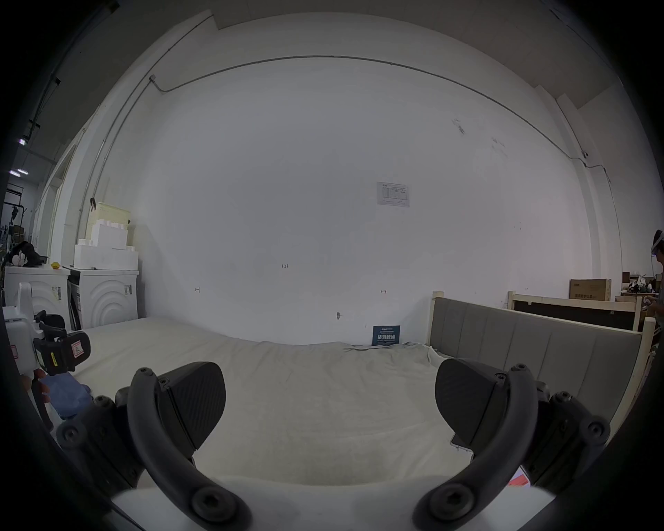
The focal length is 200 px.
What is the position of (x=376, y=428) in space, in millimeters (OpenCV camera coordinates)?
(120, 439, 404)

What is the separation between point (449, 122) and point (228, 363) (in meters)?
2.314

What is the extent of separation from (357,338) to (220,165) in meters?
1.549

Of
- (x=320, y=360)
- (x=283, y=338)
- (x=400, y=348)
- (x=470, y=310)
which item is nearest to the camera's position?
(x=470, y=310)

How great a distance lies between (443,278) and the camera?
1.185 meters

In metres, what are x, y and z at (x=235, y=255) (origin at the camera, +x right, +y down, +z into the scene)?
(-0.624, -0.067, 1.165)

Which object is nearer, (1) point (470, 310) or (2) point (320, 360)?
(1) point (470, 310)

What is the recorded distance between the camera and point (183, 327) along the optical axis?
3.371 feet

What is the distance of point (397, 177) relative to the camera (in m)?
1.209

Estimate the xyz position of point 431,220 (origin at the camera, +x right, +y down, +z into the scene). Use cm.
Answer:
(67.2, -30.9, 120.1)

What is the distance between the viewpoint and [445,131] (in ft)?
4.023

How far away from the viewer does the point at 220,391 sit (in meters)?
0.074

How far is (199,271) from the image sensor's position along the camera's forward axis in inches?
45.46

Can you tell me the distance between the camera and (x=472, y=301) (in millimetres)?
1183

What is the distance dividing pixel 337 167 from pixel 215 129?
3.704 ft

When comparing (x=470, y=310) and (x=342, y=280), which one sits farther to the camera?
(x=342, y=280)

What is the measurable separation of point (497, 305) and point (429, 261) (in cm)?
76.2

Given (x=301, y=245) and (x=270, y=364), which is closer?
(x=270, y=364)

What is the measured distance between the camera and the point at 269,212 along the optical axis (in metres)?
1.181

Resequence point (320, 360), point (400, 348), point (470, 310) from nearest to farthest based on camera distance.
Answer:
point (470, 310) → point (320, 360) → point (400, 348)

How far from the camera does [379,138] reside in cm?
121.6

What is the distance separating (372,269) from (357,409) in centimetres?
82.1

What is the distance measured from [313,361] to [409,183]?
124.4 centimetres
